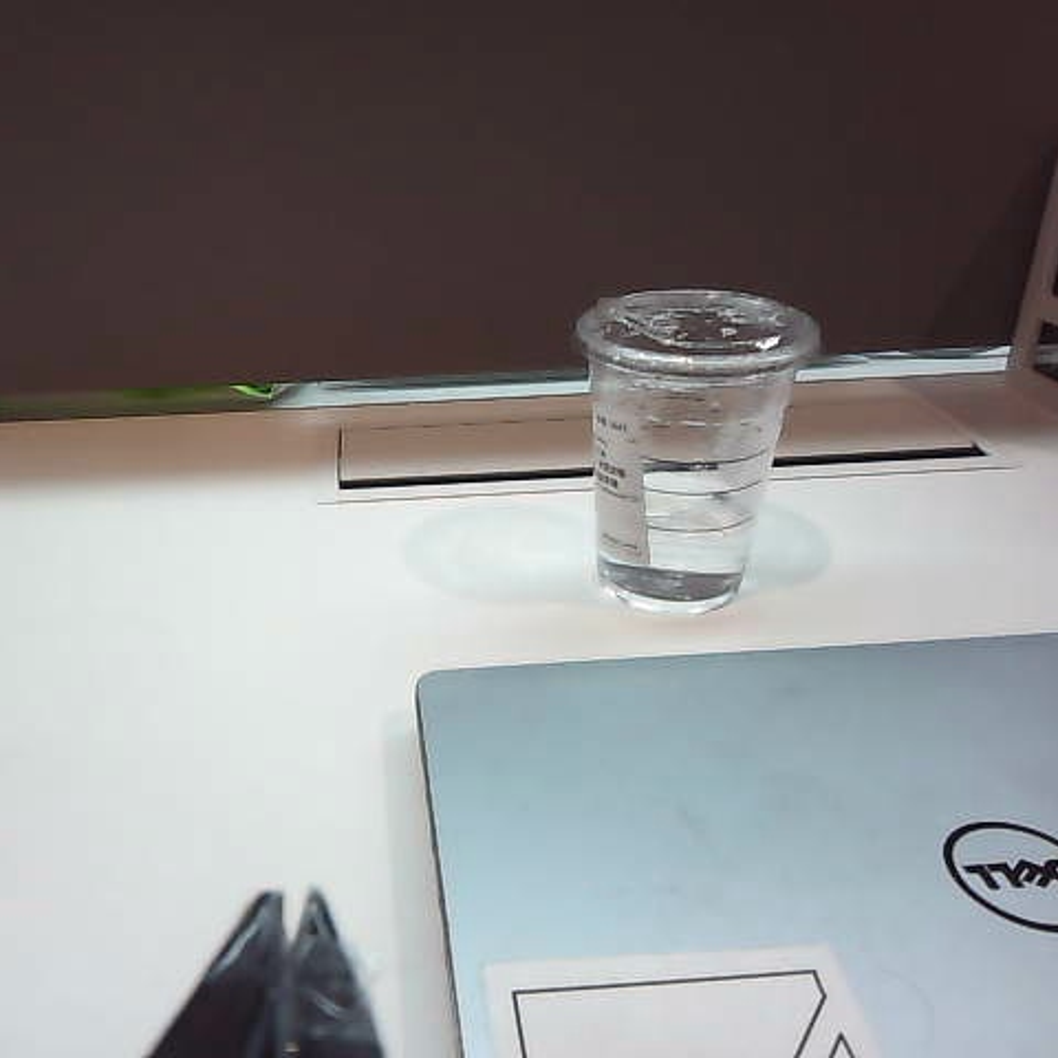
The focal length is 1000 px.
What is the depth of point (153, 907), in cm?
30.4
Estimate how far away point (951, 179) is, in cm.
61.8
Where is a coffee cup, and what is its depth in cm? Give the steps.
Pixel: (695, 455)
Edge pixels: (697, 292), (697, 609)
Size in the image = 609 − 292 = 317 px
Actual size ≈ 13.6 cm
Depth = focal length × actual size / size in the image = 1000 × 13.6 / 317 = 42.9 cm
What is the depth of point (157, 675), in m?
0.412
